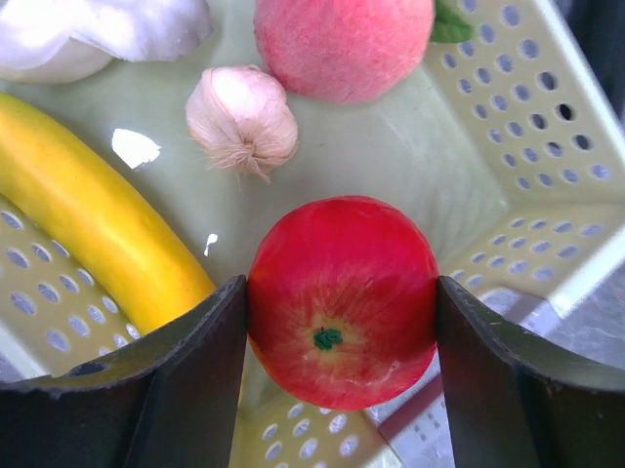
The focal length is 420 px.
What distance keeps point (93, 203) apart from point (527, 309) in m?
0.17

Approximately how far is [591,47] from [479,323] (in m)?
0.21

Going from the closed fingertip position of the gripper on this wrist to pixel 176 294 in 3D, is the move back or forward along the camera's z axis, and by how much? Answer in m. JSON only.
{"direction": "forward", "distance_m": 0.027}

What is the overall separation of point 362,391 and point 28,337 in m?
0.10

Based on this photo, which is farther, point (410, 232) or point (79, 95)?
point (79, 95)

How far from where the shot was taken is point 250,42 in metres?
0.21

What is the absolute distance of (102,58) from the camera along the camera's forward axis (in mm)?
172

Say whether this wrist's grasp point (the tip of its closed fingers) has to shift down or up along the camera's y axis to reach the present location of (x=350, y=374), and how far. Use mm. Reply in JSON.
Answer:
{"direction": "down", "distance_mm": 23}

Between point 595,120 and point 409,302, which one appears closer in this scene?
point 409,302

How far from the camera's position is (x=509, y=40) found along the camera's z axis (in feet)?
0.55

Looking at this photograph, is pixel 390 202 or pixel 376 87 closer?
pixel 376 87

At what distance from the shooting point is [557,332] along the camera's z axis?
0.25 m

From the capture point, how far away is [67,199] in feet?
0.54

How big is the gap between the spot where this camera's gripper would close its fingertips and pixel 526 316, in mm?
71

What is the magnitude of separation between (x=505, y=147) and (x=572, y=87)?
0.180 ft

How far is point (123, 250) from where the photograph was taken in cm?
17.1

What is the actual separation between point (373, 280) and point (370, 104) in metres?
0.13

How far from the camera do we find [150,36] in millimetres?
162

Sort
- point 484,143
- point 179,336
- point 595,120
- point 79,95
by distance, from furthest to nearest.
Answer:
point 484,143 → point 79,95 → point 595,120 → point 179,336

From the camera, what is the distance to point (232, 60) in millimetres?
209

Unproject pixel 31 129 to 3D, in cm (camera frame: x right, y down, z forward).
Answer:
(-10.0, -3.8, 15.9)

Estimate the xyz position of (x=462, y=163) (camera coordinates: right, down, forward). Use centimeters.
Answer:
(8.4, -4.0, 23.0)

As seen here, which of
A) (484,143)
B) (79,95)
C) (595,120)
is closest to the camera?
(595,120)

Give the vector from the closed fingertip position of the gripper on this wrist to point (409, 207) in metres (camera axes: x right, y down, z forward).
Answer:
(0.041, -0.034, 0.077)

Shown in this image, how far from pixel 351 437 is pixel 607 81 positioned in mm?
224

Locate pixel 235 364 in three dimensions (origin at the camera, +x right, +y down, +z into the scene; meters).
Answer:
(-0.022, 0.038, 0.124)

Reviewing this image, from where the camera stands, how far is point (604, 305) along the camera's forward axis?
0.830 feet
